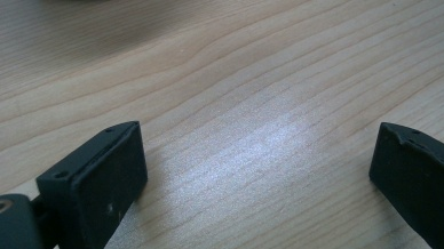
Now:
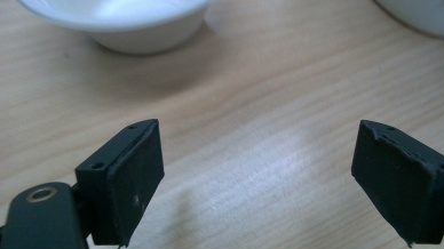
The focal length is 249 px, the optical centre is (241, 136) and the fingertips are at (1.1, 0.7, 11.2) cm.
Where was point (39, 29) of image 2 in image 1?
out of view
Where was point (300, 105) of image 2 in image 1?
[292, 55]
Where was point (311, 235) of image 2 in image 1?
[308, 219]
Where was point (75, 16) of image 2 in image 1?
out of view
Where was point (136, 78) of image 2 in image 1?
[83, 30]
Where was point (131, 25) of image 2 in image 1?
out of view
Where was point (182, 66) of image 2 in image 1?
[141, 13]
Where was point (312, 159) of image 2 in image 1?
[309, 121]
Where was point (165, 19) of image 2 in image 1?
out of view
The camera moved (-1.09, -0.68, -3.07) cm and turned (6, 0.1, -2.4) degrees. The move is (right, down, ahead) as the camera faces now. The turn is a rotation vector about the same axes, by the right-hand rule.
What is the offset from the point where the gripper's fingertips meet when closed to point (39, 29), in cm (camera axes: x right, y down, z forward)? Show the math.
Same point in image 1: out of view, so can't triangulate
Estimated depth ≈ 18.3 cm
Right of the camera ≈ -15.0 cm
Down from the camera ≈ -8.0 cm
Offset = (right, down, depth) − fingertips = (-15.0, -8.0, 18.3) − (1.1, 0.7, 11.2) = (-16.1, -8.7, 7.1) cm
Would the fingertips close on that exact spot? no
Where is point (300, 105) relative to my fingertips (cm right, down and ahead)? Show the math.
Same point in image 1: (292, 55)
Lens distortion: small
Corrected for the turn = (292, 55) rotated by (-6, -0.1, 2.4) degrees = (293, 85)
Shift in y = 85 − 105 = -20 px
Pixels from centre = 85 − 136 = -51 px
Depth = (focal length × move down − pixels from centre × move ahead) ÷ shift = (249 × (-0.68) − (-51) × (-3.07)) ÷ (-20) = (-169.32 − 156.57) ÷ (-20) = -325.89 ÷ (-20) = 16.3 cm
Right of the camera = (x − centre x) × depth ÷ focal length = (300 − 241) × 16.3 ÷ 249 = 3.9 cm
Down from the camera = (y − centre y) × depth ÷ focal length = (105 − 136) × 16.3 ÷ 249 = -2.0 cm
Offset = (right, down, depth) − fingertips = (3.9, -2.0, 16.3) − (1.1, 0.7, 11.2) = (2.8, -2.7, 5.1) cm
Would the fingertips close on that exact spot? no
